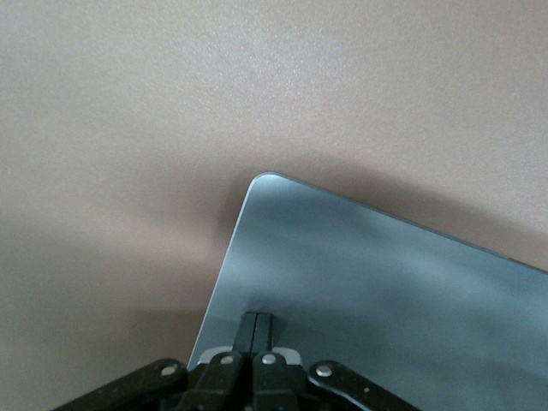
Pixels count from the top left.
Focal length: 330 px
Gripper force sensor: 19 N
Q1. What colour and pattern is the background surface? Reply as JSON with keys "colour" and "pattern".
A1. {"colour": "beige", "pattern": "plain"}

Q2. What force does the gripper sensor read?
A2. 19 N

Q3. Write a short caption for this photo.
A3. Robot gripper by a blue-grey panel

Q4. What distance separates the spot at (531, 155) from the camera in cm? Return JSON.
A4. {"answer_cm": 15.0}

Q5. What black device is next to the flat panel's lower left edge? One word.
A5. Gripper

